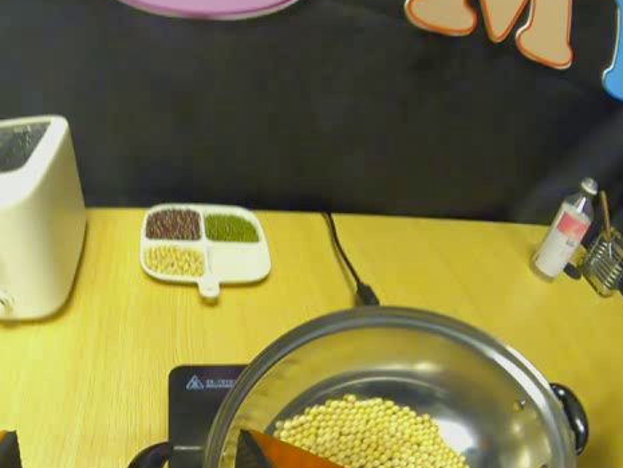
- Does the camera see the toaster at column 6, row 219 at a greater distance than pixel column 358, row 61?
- No.
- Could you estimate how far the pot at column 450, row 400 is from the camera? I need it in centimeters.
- Its depth is about 29.4cm.
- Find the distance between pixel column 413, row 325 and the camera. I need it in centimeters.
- Around 28.2cm.
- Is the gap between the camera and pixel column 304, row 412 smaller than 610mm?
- Yes.
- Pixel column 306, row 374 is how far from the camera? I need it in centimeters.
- Roughly 26.2cm from the viewpoint.
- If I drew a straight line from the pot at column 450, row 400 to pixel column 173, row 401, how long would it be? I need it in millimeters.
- It comes to 209mm.
